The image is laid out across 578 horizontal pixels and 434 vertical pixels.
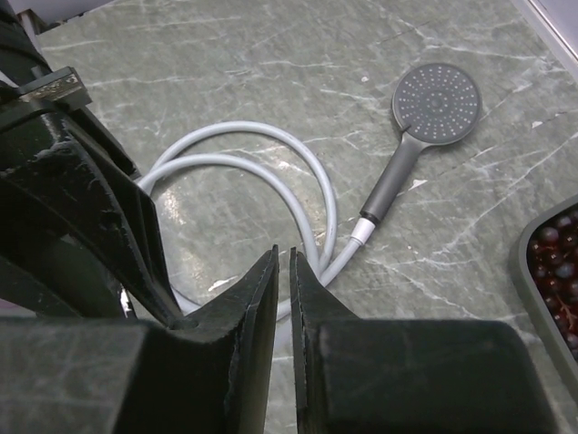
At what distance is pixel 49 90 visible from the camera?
0.378 ft

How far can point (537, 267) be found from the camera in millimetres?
419

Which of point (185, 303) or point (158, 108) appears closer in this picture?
point (185, 303)

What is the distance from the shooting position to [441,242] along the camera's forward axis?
0.469 meters

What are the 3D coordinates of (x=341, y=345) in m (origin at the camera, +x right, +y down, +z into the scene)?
(0.006, 0.014, 0.040)

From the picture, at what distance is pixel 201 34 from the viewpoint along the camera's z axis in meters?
0.569

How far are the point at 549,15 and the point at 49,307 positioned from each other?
72.2cm

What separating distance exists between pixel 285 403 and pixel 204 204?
0.909 ft

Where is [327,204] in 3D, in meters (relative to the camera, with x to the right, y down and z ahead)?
(0.052, -0.017, 0.483)

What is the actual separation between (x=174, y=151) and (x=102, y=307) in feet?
1.253

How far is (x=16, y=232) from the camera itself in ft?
0.460

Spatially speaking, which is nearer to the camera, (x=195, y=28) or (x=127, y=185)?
(x=127, y=185)

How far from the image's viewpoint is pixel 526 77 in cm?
51.8

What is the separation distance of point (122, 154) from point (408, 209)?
391 mm

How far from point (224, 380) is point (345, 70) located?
54.1 cm

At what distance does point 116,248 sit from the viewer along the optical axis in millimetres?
147

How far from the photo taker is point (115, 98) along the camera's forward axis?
55.2 centimetres

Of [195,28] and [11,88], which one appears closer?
[11,88]

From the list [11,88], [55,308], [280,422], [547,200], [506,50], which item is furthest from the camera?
[506,50]

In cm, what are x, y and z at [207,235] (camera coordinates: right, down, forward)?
(-11.0, 2.5, 49.0)

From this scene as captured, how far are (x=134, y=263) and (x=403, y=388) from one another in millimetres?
145

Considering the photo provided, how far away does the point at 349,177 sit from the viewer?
19.60 inches

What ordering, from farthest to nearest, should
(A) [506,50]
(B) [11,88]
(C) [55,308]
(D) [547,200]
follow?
(A) [506,50]
(D) [547,200]
(C) [55,308]
(B) [11,88]
